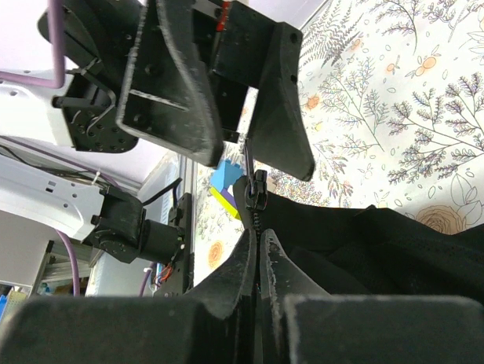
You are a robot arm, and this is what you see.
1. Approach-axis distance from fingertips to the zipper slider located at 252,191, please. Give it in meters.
0.018 meters
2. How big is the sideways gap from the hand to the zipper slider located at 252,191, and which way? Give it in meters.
0.003 meters left
